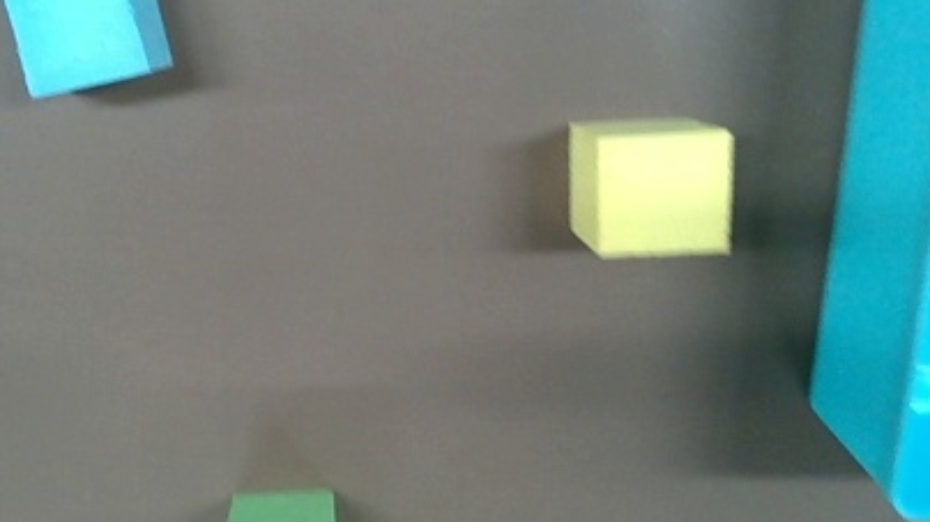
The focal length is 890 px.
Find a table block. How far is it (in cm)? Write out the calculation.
Location: (650, 180)
Endpoints: (572, 189), (730, 189)
Apparent size = 730 - 572 = 158 px
True size ≈ 7.7 cm
Depth = focal length * true size / apparent size = 890 * 7.7 / 158 = 43.4 cm
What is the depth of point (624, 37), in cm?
47.2
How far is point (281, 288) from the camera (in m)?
0.509
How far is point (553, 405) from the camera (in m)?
0.523
